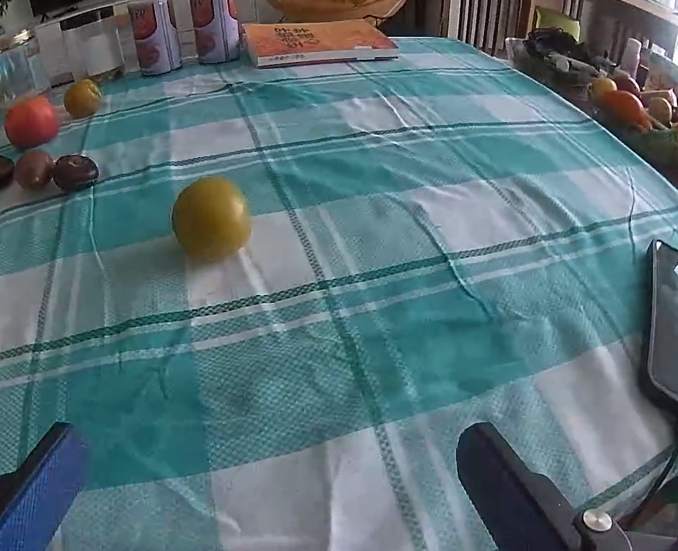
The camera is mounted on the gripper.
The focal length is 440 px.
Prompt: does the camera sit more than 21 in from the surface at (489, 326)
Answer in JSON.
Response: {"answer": false}

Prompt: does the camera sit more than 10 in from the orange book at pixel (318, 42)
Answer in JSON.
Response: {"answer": true}

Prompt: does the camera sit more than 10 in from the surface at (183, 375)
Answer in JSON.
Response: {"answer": false}

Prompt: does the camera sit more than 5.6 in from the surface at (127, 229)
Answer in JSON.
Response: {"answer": true}

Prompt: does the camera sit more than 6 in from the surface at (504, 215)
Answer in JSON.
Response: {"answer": true}

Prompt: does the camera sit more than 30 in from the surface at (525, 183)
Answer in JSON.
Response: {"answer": false}

